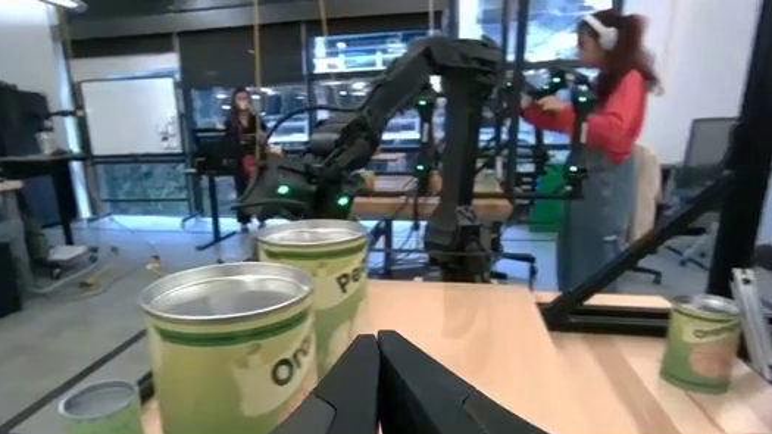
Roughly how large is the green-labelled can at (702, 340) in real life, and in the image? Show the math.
Real size: about 11.1 cm
Edge pixels: (693, 391), (710, 297)
Size in pixels = sqrt((710 - 693)^2 + (391 - 297)^2) = 96 px
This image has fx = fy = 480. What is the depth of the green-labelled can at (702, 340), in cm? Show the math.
Distance = focal length * real size / size in pixels = 480 * 11.1 / 96 = 55.5 cm
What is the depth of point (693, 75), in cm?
374.6
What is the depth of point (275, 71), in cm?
485.7
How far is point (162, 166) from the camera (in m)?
5.121
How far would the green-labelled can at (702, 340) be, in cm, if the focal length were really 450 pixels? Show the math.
Distance = focal length * real size / size in pixels = 450 * 11.1 / 96 = 52.0 cm
